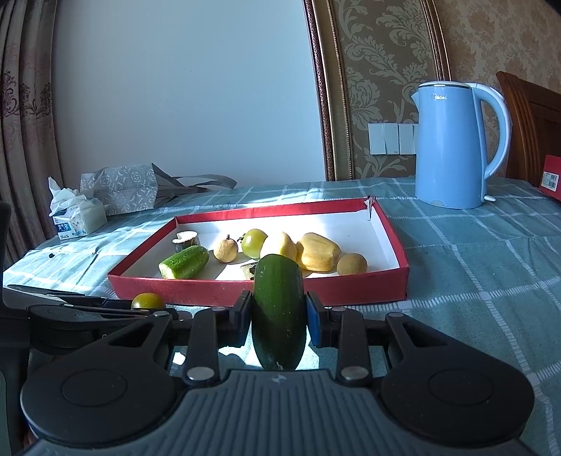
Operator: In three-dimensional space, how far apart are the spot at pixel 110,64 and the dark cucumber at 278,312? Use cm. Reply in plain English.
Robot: The distance separating the spot at pixel 110,64 and the dark cucumber at 278,312 is roughly 119.9cm.
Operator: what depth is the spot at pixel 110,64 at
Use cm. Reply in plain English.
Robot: From the viewpoint of this photo, the spot at pixel 110,64 is 75.4cm away.
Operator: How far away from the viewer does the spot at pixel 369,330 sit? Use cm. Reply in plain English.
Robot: Looking through the camera, the spot at pixel 369,330 is about 8.3cm away.
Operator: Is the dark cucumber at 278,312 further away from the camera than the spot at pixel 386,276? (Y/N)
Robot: N
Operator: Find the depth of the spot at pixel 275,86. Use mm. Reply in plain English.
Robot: In this image, the depth of the spot at pixel 275,86 is roughly 690mm.
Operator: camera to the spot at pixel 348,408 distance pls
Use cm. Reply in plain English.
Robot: The spot at pixel 348,408 has a depth from the camera of 4.5cm.
